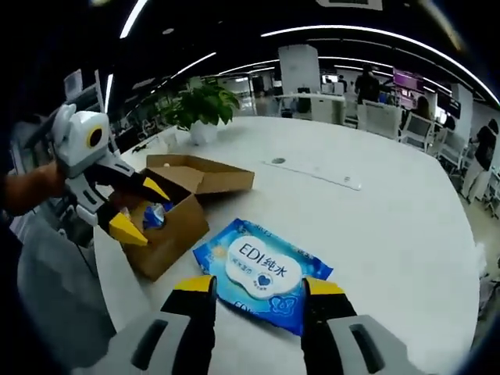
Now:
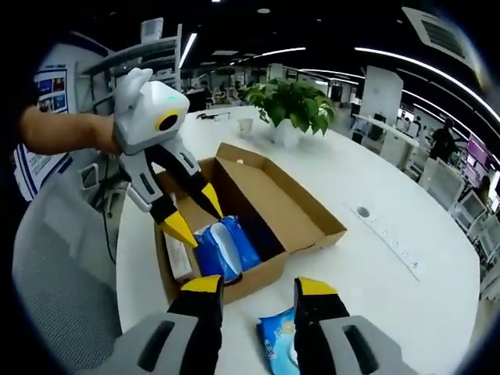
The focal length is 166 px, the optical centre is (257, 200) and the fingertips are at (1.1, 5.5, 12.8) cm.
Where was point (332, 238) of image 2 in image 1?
[243, 184]
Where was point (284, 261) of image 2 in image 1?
[204, 212]
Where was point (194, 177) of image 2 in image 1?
[133, 177]
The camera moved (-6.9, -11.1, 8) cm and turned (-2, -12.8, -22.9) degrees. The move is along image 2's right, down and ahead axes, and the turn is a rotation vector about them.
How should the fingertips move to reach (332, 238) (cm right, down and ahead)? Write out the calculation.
Match in image 1: (243, 184)
Lens distortion: too large to triangulate
Depth ≈ 23.6 cm
Right of the camera ≈ 11.7 cm
Down from the camera ≈ 5.9 cm
From the fingertips = (right, down, depth) - fingertips = (11.7, 5.9, 23.6) - (1.1, 5.5, 12.8) = (10.6, 0.4, 10.8) cm
Between the fingers? no
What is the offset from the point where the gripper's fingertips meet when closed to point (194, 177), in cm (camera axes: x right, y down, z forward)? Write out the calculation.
Match in image 1: (133, 177)
Lens distortion: too large to triangulate
Depth ≈ 19.4 cm
Right of the camera ≈ -7.8 cm
Down from the camera ≈ -2.9 cm
From the fingertips = (right, down, depth) - fingertips = (-7.8, -2.9, 19.4) - (1.1, 5.5, 12.8) = (-8.9, -8.4, 6.6) cm
Between the fingers? no
